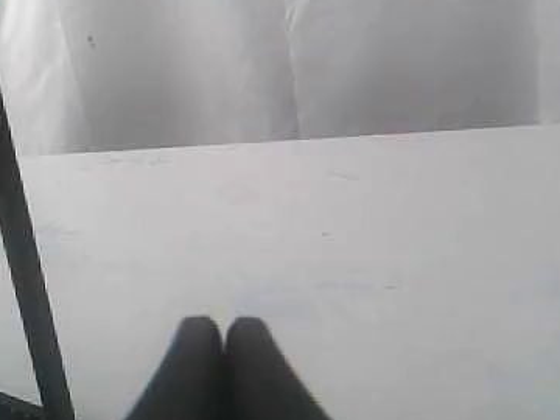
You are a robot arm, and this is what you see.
Depth estimate for the spot at 484,78, please. Use a full sentence.
Answer: Relative to the camera, the spot at 484,78 sits at a depth of 80 cm.
Please tell me whether the spot at 517,218 or the spot at 282,372 is farther from the camera. Use a full sentence.
Answer: Of the spot at 517,218 and the spot at 282,372, the more remote from the camera is the spot at 517,218.
Does the spot at 371,39 lie farther from the camera than the spot at 251,416?
Answer: yep
Which is at a greater distance from the camera, the spot at 378,413 or the spot at 427,134? Use a full sentence.
Answer: Comparing the spot at 378,413 with the spot at 427,134, the object at greater depth is the spot at 427,134.
Quick check: how far is the spot at 378,413 from the spot at 371,39? Use a full sentence.
Answer: The distance from the spot at 378,413 to the spot at 371,39 is 46 cm.
